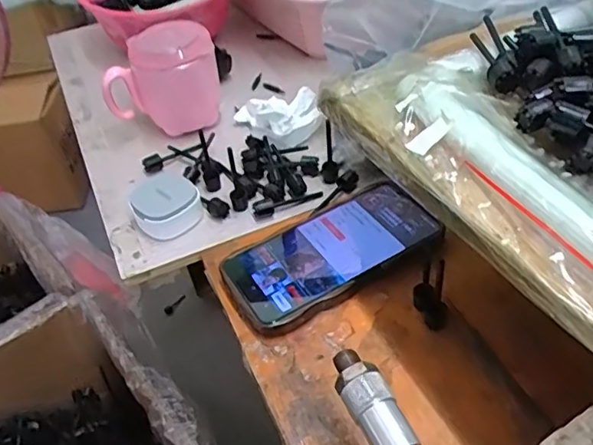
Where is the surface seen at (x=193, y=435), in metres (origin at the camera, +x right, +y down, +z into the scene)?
(-0.113, 0.235, 0.618)

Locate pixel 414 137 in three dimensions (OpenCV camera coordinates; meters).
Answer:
(0.066, -0.047, 0.311)

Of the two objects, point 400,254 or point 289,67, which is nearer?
point 400,254

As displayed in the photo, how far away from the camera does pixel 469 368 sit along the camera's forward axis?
1.187 ft

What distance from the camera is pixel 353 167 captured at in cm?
50.2

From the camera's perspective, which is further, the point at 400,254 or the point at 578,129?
the point at 400,254

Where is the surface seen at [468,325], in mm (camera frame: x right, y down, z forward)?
(118, 71, 384)

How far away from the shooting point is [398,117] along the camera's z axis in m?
0.324

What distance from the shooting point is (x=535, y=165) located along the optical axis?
270 mm

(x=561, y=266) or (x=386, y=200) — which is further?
(x=386, y=200)

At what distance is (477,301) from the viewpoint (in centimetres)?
39.4

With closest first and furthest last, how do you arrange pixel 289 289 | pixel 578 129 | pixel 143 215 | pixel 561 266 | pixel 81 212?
1. pixel 561 266
2. pixel 578 129
3. pixel 289 289
4. pixel 143 215
5. pixel 81 212

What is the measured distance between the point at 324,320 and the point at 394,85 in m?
0.167

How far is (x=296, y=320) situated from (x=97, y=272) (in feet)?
2.448

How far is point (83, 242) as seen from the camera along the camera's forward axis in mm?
1025

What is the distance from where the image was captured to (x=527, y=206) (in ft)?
0.849

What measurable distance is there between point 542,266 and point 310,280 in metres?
0.193

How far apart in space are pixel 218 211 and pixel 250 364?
15.2 centimetres

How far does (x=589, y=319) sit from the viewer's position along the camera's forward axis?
223mm

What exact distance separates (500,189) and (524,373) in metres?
0.137

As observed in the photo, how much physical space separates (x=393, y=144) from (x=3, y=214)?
32.39 inches

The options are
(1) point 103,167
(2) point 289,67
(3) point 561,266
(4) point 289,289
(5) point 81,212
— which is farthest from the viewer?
(5) point 81,212

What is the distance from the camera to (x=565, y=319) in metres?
0.228
